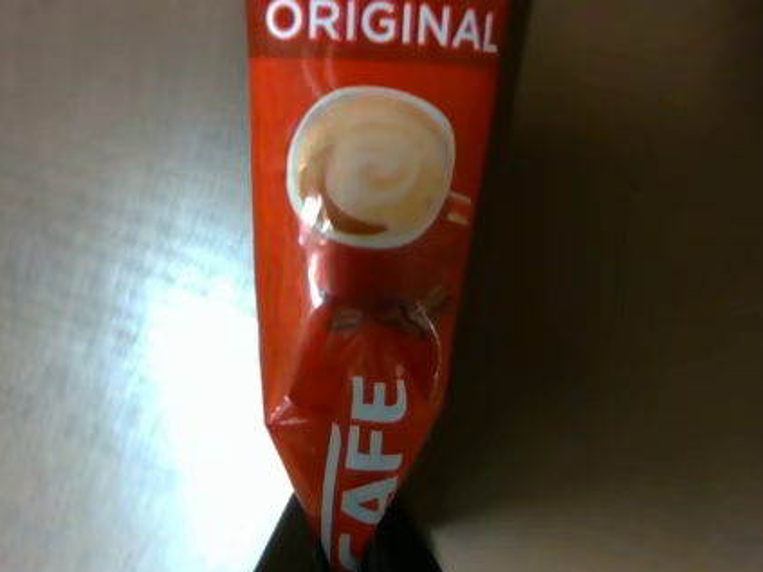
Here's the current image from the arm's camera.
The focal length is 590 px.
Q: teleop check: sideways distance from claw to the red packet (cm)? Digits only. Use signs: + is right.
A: +0.4
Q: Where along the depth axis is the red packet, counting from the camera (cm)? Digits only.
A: 5.7
